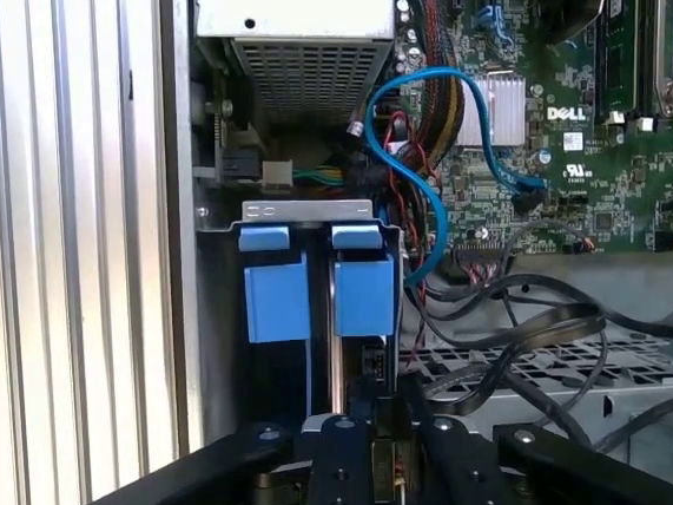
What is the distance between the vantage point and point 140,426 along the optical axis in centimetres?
31.2

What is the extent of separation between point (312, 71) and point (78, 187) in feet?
0.659

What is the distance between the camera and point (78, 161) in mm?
299

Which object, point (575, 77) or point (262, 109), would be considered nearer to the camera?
point (262, 109)

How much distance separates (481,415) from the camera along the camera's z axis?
0.750 feet

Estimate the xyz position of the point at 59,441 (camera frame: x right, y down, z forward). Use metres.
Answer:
(-0.182, 0.125, 0.308)

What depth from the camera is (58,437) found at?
30.7 cm

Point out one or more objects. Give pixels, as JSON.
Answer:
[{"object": "cable", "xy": [423, 139]}]

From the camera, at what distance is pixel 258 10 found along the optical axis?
144 millimetres

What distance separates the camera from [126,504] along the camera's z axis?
8.1 centimetres

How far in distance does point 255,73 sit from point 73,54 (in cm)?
18.6

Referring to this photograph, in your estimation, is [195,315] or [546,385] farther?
[546,385]

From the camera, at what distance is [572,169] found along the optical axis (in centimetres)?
30.5

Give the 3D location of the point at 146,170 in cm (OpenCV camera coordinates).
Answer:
(-12.3, -5.3, 30.5)

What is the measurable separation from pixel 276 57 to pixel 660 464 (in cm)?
24.6

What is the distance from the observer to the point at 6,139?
29.4 cm

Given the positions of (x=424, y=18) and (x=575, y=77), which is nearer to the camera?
(x=424, y=18)

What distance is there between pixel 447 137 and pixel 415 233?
5.1cm
